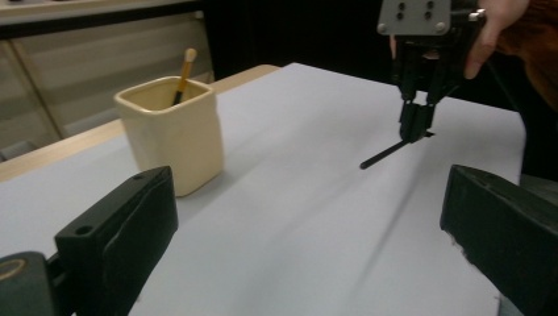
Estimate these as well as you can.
If I'm looking through this camera, how far away is the wooden stick at 184,71 in centimeters? No need to be exact. Answer in JSON.
Answer: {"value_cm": 32}
Is the distance from the camera to pixel 495,213 smaller than the distance from the camera to pixel 321,175? Answer in JSON.
Answer: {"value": true}
Between pixel 205,194 and the wooden stick at 184,71, what's the distance in centimeters? No need to be exact. Answer in JSON.
Answer: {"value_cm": 14}
